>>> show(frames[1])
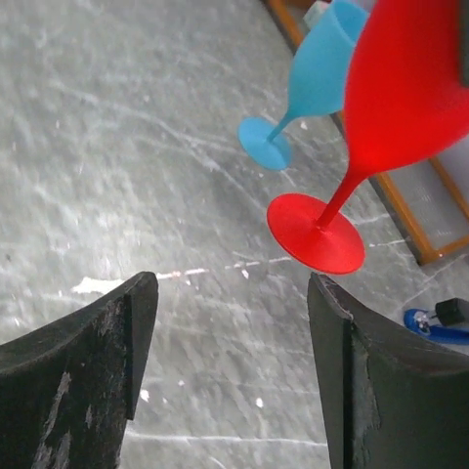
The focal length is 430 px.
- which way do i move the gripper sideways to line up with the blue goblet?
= right
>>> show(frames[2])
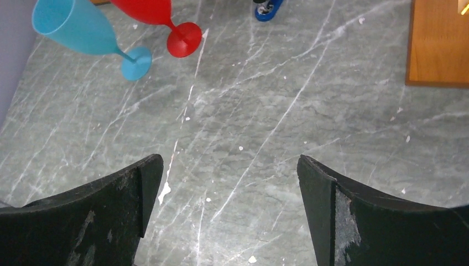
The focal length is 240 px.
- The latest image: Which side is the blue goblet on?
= left
